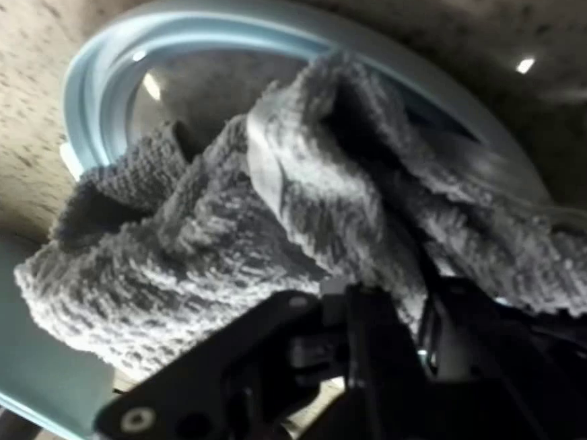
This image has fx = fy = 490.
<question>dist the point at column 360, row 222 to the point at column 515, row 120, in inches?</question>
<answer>2</answer>
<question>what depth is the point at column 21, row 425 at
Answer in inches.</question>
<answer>20</answer>
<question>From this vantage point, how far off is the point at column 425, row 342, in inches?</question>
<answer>5</answer>
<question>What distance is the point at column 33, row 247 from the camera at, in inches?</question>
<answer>14</answer>
